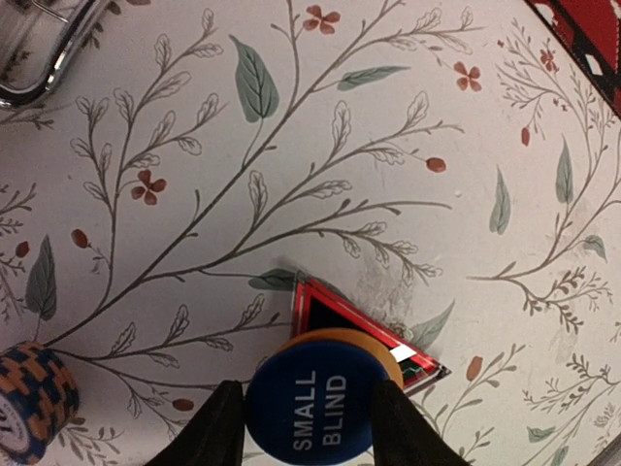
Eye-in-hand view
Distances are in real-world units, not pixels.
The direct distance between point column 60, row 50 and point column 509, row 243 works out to 19.3 cm.
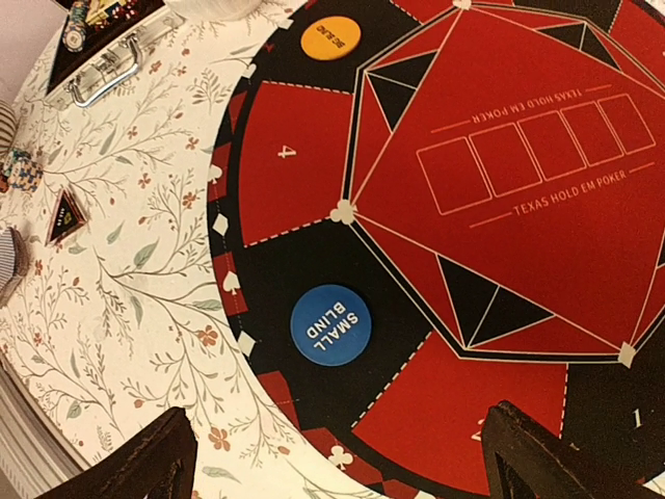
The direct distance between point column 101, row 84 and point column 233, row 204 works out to 27.2 cm.
